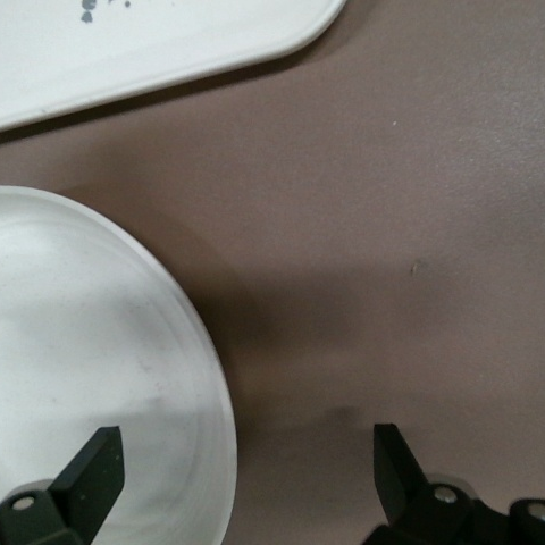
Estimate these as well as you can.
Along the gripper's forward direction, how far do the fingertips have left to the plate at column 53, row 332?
Roughly 0.040 meters.

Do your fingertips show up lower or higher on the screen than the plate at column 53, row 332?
Lower.

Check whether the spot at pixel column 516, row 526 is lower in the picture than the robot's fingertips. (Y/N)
Y.

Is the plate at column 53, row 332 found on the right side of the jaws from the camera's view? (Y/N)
N.

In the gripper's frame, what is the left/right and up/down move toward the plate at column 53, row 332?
0.091 meters to the left, 0.029 meters up.

